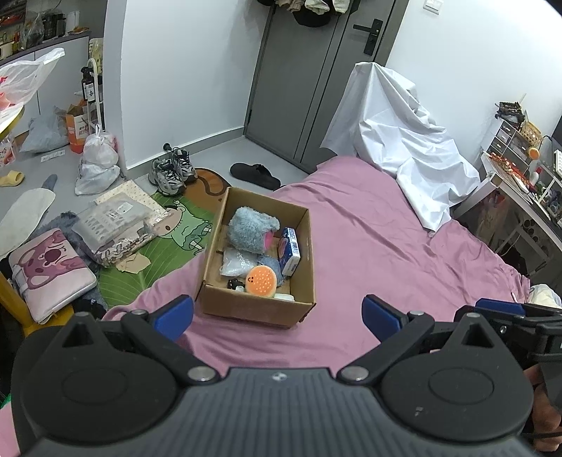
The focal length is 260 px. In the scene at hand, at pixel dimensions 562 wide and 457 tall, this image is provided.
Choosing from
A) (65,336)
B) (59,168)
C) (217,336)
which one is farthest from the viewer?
(59,168)

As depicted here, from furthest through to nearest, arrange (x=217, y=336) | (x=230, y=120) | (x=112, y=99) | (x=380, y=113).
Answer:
(x=230, y=120) > (x=112, y=99) > (x=380, y=113) > (x=217, y=336)

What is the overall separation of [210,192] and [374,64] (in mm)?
958

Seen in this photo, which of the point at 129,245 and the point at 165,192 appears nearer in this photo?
the point at 129,245

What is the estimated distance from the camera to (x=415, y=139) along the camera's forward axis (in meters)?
0.91

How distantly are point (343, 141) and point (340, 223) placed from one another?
0.54 meters

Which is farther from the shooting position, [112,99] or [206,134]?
[206,134]

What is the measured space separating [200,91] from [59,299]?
48.16 inches

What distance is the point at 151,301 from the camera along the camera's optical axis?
0.37 meters

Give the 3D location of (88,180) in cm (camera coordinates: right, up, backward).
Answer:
(-93.5, 26.7, -102.3)

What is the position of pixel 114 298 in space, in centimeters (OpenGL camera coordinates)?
(-57.5, -22.4, -77.2)

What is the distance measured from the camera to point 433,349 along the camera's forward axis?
8.1 centimetres

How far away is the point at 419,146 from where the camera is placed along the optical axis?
0.90 meters

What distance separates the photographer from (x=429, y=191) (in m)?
0.84

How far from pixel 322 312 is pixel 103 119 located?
55.78 inches

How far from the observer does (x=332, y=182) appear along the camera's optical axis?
71.7 cm

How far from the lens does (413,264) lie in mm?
560

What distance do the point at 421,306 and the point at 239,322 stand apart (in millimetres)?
368

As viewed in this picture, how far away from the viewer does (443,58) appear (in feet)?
2.71

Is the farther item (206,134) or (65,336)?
(206,134)

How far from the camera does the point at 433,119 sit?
3.036 feet

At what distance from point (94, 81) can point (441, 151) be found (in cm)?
166.4

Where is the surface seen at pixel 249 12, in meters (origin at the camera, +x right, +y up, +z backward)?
(-0.160, 1.256, -1.073)
